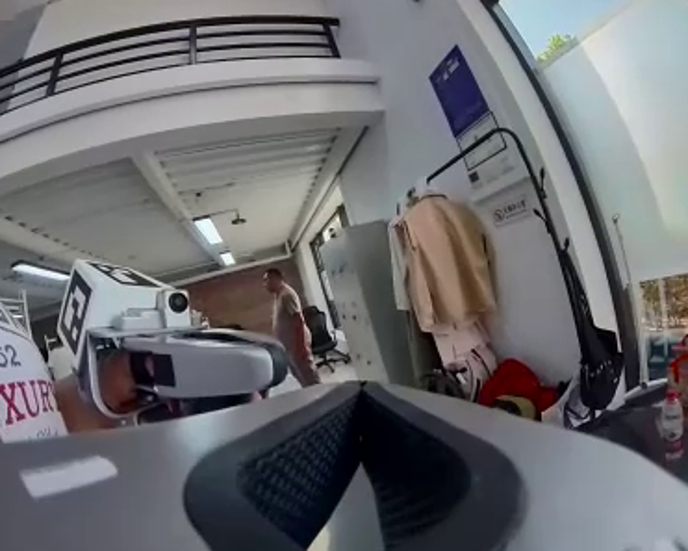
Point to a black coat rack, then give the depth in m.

(560, 253), 0.92 meters

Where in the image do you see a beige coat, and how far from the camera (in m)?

(447, 262), 1.50 meters

